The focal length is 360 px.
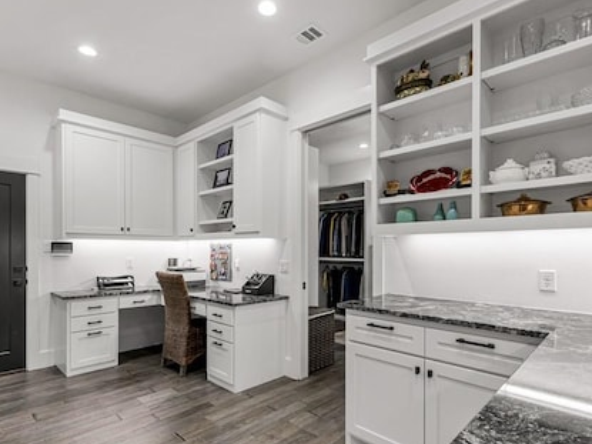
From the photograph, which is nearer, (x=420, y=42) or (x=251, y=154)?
(x=420, y=42)

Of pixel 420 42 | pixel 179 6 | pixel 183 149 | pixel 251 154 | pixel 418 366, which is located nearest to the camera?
pixel 418 366

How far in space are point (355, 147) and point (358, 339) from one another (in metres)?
4.00

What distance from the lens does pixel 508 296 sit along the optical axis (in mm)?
2195

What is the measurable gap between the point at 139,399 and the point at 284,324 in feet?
4.82

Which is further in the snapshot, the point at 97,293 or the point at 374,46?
the point at 97,293

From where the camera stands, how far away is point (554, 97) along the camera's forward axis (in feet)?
6.91

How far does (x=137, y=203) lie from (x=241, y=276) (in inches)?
62.4

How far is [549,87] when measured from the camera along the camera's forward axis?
7.02 ft

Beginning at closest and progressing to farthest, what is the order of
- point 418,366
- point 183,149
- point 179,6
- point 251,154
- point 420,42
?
point 418,366 → point 420,42 → point 179,6 → point 251,154 → point 183,149

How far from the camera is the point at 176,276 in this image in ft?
11.8

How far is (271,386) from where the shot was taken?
3.37 meters

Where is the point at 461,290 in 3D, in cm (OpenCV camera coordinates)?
(110, 47, 240)

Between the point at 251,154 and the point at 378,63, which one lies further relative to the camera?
the point at 251,154

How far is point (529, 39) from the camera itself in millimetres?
2115

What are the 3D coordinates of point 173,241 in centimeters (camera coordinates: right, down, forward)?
(-172, 30, 507)

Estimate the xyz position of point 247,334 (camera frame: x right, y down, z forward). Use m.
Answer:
(-0.46, 1.07, 3.35)

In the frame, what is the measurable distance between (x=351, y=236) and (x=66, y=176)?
3.68 meters

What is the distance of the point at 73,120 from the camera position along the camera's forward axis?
3973mm

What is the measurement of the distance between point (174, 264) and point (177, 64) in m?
2.52

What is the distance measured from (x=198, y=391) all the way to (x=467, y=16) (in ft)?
11.5

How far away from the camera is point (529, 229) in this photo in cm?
192

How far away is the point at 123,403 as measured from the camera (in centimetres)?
300
